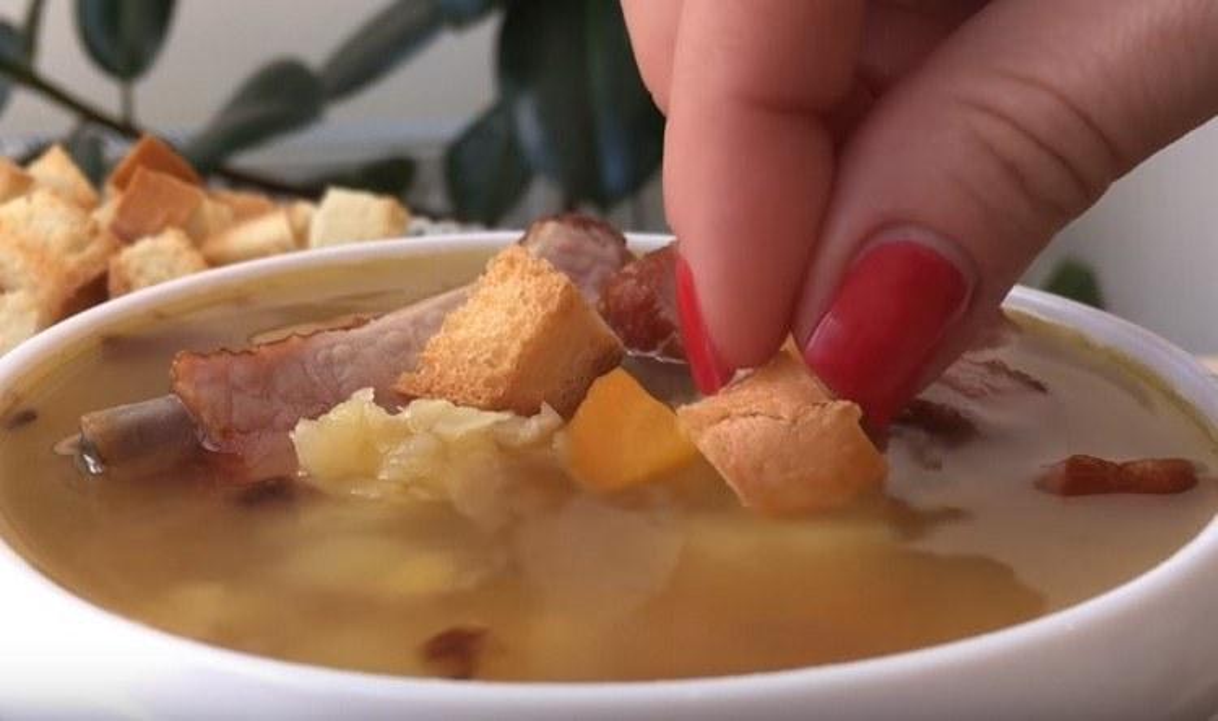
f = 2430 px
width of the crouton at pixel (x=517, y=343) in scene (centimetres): 1.6
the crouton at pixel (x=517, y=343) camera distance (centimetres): 23.5
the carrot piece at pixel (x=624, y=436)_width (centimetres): 1.3
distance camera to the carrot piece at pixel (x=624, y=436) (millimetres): 229
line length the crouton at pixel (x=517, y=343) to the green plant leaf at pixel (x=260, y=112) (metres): 0.369
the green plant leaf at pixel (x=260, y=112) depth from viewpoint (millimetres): 591
